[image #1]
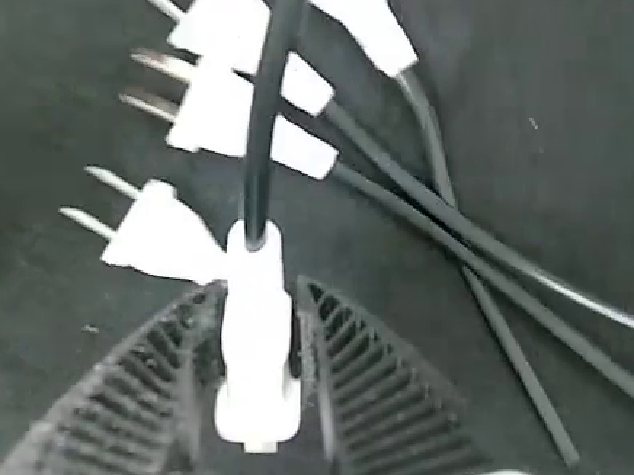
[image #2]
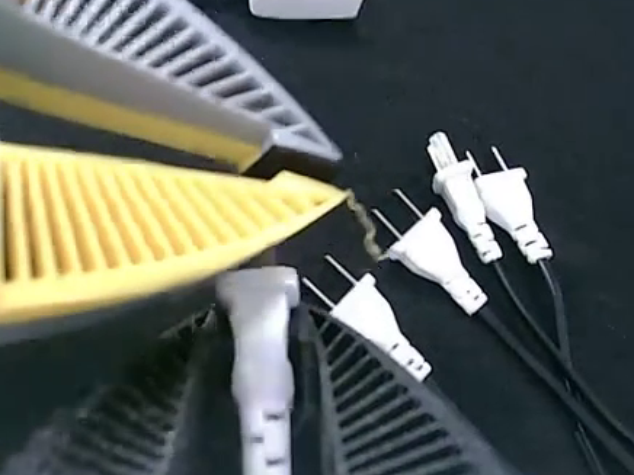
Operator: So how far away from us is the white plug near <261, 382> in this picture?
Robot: Around 4.7 inches
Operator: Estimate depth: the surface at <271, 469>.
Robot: Around 4.6 inches
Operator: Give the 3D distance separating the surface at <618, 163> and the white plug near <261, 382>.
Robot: Around 8.6 inches
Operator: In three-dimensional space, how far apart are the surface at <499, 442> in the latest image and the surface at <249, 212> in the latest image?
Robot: Around 6.0 inches
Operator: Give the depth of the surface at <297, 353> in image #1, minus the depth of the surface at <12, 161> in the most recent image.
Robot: 1.2 inches
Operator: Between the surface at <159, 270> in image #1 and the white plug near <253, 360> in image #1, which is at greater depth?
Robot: The surface at <159, 270> in image #1
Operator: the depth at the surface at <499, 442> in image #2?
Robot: Around 8.8 inches
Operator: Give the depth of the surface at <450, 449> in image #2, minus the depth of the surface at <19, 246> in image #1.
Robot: -3.3 inches
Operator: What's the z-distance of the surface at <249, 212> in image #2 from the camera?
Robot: Around 4.4 inches
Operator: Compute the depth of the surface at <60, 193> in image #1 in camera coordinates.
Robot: Around 6.8 inches
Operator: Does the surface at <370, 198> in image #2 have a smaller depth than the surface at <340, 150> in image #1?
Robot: Nope
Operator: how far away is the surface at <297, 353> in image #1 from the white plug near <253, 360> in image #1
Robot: Around 0.3 inches
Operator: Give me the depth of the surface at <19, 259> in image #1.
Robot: Around 6.9 inches
